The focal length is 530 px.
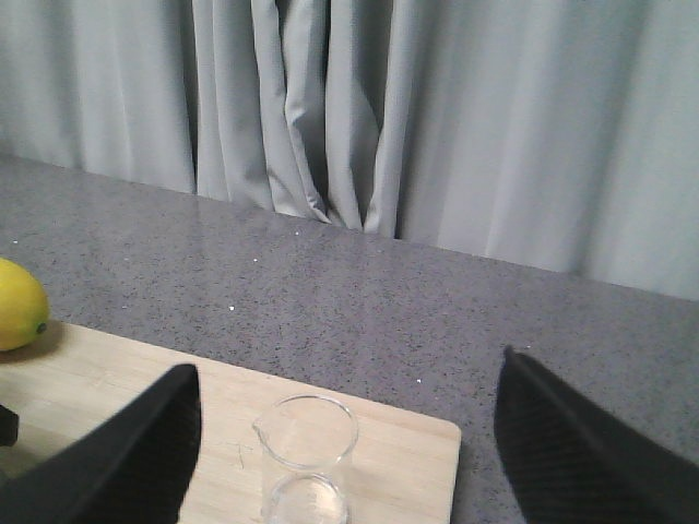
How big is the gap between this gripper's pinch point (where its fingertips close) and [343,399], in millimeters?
264

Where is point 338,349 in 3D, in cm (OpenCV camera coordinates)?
(-1.3, 8.4, 45.2)

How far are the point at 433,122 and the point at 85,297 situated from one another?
1.340ft

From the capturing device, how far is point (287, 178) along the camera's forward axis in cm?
68.6

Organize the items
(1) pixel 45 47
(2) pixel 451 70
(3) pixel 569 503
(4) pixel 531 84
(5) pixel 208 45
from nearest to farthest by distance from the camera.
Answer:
(3) pixel 569 503, (4) pixel 531 84, (2) pixel 451 70, (5) pixel 208 45, (1) pixel 45 47

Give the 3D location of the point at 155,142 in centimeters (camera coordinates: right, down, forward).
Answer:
(-27.1, -14.7, 73.6)

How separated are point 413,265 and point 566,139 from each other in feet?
0.691

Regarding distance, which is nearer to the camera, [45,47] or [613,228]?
[613,228]

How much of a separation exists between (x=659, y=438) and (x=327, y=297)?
29.7 cm

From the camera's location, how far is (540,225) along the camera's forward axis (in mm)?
614

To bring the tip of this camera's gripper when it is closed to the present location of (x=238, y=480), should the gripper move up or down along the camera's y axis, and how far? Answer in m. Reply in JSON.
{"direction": "down", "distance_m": 0.098}

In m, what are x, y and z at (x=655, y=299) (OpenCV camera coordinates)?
(0.325, 0.053, 0.579)

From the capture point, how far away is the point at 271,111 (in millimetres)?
646

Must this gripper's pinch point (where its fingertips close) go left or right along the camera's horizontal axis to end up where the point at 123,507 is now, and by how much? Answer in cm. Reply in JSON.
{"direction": "left", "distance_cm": 3.4}

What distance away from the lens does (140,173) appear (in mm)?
769

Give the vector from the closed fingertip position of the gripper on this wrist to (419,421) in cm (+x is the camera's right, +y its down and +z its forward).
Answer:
(4.3, 8.2, 23.8)

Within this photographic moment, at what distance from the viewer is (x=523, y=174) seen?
591mm

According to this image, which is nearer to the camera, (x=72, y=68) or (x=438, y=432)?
(x=438, y=432)

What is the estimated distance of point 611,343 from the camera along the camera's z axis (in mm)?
497

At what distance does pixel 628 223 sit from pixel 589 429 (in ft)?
1.898

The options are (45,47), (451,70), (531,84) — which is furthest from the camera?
(45,47)

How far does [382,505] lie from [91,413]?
191 mm

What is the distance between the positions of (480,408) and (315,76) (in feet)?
1.320

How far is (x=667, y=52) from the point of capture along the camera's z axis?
520mm

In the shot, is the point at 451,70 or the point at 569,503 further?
the point at 451,70

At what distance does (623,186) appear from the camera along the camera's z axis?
58.5 centimetres

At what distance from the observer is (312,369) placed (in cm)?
42.5
